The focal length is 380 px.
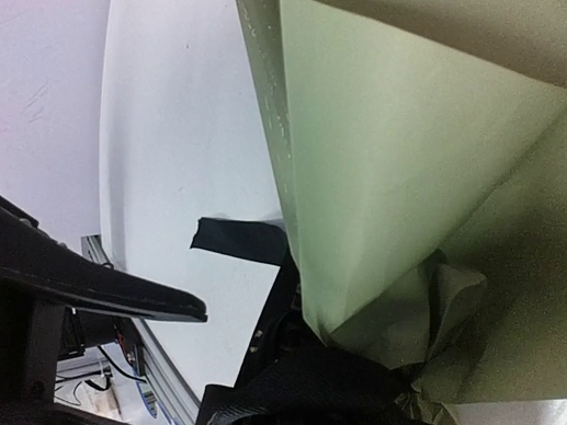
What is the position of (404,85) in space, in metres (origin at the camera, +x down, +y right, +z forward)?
(-0.018, 0.017, 0.049)

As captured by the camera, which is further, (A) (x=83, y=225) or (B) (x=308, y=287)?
(A) (x=83, y=225)

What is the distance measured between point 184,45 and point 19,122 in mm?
392

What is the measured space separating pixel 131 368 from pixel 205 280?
326 millimetres

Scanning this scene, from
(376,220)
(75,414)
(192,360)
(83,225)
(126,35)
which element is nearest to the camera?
(376,220)

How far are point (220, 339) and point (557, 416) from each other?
0.244 meters

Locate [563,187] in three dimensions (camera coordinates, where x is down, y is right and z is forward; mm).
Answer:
(-7, 83, 91)

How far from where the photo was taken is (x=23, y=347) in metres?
0.109

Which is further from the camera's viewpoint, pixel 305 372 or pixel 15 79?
pixel 15 79

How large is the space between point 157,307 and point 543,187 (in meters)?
0.115

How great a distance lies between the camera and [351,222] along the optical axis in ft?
0.217

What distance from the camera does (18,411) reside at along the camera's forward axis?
9.1 centimetres

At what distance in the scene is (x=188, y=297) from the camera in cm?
9.5

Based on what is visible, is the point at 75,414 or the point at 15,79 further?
the point at 15,79

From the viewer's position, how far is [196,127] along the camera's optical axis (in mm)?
275

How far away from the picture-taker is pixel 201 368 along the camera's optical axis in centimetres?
33.1

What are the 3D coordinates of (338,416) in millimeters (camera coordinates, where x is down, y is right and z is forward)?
(44, 12, 72)

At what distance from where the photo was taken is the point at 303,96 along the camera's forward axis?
0.208 ft

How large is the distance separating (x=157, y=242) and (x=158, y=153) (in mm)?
95

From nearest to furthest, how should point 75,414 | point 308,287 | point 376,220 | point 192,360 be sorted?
point 376,220
point 308,287
point 75,414
point 192,360

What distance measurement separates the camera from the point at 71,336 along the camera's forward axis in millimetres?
453

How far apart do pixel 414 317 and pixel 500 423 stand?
74 millimetres

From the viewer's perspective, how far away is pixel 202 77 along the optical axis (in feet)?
0.859
